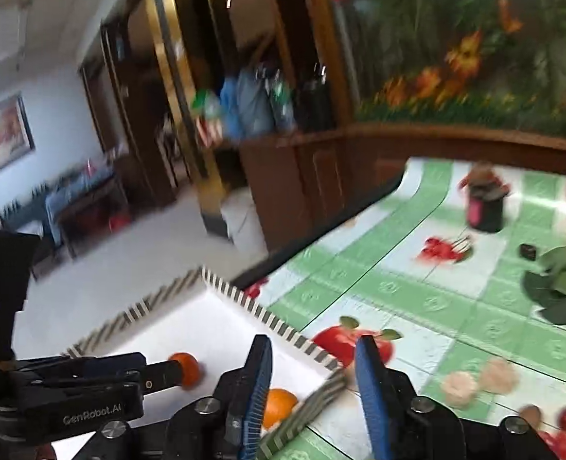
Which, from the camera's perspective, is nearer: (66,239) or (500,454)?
(500,454)

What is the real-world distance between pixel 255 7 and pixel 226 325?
2.124 meters

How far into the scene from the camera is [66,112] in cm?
367.3

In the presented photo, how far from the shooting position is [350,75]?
129.8 centimetres

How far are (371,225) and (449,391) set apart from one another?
309 millimetres

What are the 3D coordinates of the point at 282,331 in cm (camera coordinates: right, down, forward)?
(-0.1, 8.8, 26.6)

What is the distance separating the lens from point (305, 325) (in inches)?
12.24

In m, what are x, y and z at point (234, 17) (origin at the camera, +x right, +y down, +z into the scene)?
(-0.364, -1.506, 1.855)

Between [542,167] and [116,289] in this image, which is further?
[116,289]

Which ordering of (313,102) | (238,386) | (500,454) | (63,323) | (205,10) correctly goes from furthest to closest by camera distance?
1. (63,323)
2. (205,10)
3. (313,102)
4. (238,386)
5. (500,454)

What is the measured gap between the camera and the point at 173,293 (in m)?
0.352

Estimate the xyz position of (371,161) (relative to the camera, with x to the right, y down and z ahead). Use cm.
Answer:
(39.0, -31.0, 135.7)

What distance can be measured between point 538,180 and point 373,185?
1.056m

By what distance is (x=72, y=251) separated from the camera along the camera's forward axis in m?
3.058

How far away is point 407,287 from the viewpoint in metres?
0.319

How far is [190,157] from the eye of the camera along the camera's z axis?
2273 millimetres

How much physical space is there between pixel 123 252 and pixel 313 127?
2.251 m

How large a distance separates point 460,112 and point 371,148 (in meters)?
0.428

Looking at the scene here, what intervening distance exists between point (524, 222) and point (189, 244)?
242.3 centimetres

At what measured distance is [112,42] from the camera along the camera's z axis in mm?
2739

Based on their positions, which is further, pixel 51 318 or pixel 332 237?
pixel 51 318

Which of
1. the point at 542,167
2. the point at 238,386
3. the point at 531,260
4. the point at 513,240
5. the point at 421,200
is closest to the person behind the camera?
the point at 238,386

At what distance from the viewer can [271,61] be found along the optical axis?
169.8 centimetres
